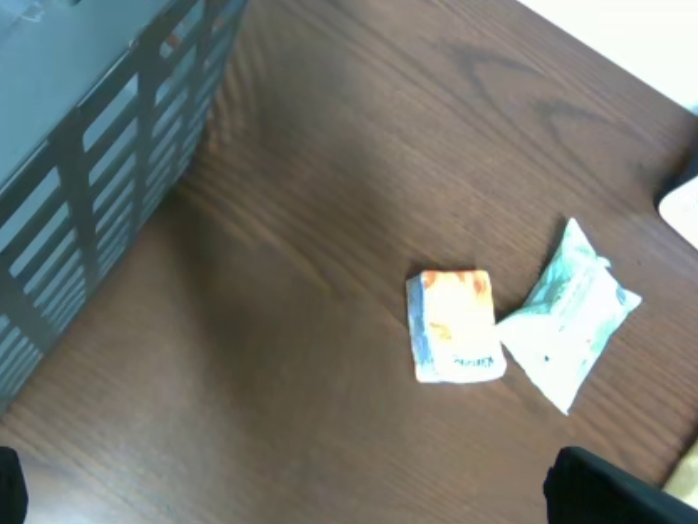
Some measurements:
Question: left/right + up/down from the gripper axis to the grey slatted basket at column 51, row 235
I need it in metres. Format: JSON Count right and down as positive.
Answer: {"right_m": -0.073, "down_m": -0.010}

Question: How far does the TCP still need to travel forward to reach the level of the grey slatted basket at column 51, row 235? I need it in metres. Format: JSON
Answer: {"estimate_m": 0.093}

